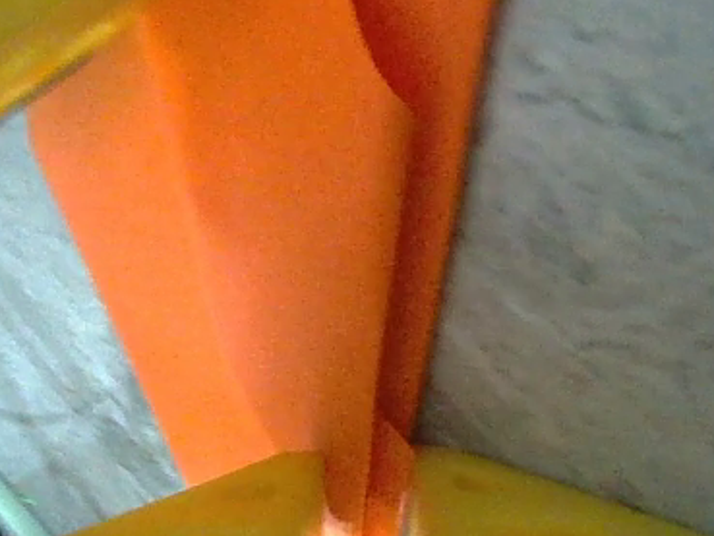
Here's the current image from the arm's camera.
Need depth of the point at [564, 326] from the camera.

7.3 centimeters

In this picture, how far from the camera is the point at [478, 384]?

8.4 centimeters

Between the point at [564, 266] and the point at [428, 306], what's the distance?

1.8 centimeters

